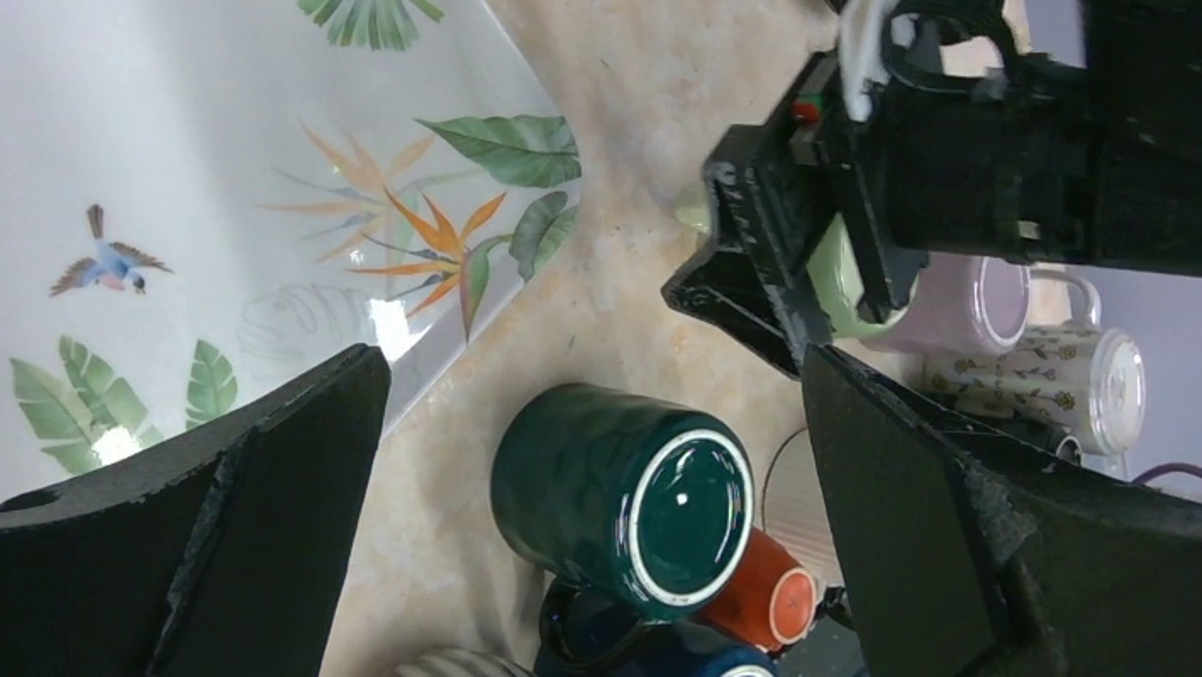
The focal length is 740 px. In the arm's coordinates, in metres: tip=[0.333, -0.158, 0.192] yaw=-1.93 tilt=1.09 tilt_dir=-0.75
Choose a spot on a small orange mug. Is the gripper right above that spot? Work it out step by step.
Small orange mug: pixel (762, 608)
Spot straight below the gripper: (333, 353)
Offset right in the image: about 0.205 m
Offset up in the image: about -0.129 m
Image right, in the arm's axes = (cos(yaw), sin(yaw)) = (cos(-1.93), sin(-1.93)) = (-0.352, -0.936)
Image up, in the arm's axes = (-sin(yaw), cos(yaw)) = (0.936, -0.352)
Move = offset right * image right + offset up * image up = 0.205 * (-0.352, -0.936) + (-0.129) * (0.936, -0.352) = (-0.193, -0.146) m
Goal = tip + move = (0.333, -0.158) + (-0.193, -0.146) = (0.140, -0.304) m
Length of the move = sqrt((-0.193)^2 + (-0.146)^2) = 0.242 m
Lined up (within 0.02 m)? 0.242 >= 0.02, so no
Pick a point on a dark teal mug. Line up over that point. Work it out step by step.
Dark teal mug: pixel (623, 482)
Spot straight below the gripper: (333, 353)
Offset right in the image: about 0.086 m
Offset up in the image: about -0.048 m
Image right, in the arm's axes = (cos(yaw), sin(yaw)) = (cos(-1.93), sin(-1.93)) = (-0.352, -0.936)
Image up, in the arm's axes = (-sin(yaw), cos(yaw)) = (0.936, -0.352)
Move = offset right * image right + offset up * image up = 0.086 * (-0.352, -0.936) + (-0.048) * (0.936, -0.352) = (-0.075, -0.064) m
Goal = tip + move = (0.333, -0.158) + (-0.075, -0.064) = (0.258, -0.222) m
Length of the move = sqrt((-0.075)^2 + (-0.064)^2) = 0.099 m
Lined up already (within 0.02 m)? 0.099 >= 0.02, so no
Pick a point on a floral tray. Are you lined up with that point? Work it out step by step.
Floral tray: pixel (222, 158)
Spot straight below the gripper: (333, 353)
Offset right in the image: about -0.043 m
Offset up in the image: about 0.070 m
Image right, in the arm's axes = (cos(yaw), sin(yaw)) = (cos(-1.93), sin(-1.93)) = (-0.352, -0.936)
Image up, in the arm's axes = (-sin(yaw), cos(yaw)) = (0.936, -0.352)
Move = offset right * image right + offset up * image up = -0.043 * (-0.352, -0.936) + 0.070 * (0.936, -0.352) = (0.081, 0.016) m
Goal = tip + move = (0.333, -0.158) + (0.081, 0.016) = (0.414, -0.142) m
Length of the move = sqrt(0.081^2 + 0.016^2) = 0.083 m
Lined up (within 0.02 m)? 0.083 >= 0.02, so no
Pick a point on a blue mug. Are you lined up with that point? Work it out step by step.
Blue mug: pixel (597, 638)
Spot straight below the gripper: (333, 353)
Offset right in the image: about 0.111 m
Offset up in the image: about -0.126 m
Image right, in the arm's axes = (cos(yaw), sin(yaw)) = (cos(-1.93), sin(-1.93)) = (-0.352, -0.936)
Image up, in the arm's axes = (-sin(yaw), cos(yaw)) = (0.936, -0.352)
Move = offset right * image right + offset up * image up = 0.111 * (-0.352, -0.936) + (-0.126) * (0.936, -0.352) = (-0.157, -0.060) m
Goal = tip + move = (0.333, -0.158) + (-0.157, -0.060) = (0.176, -0.218) m
Length of the move = sqrt((-0.157)^2 + (-0.060)^2) = 0.168 m
Lined up (within 0.02 m)? 0.168 >= 0.02, so no
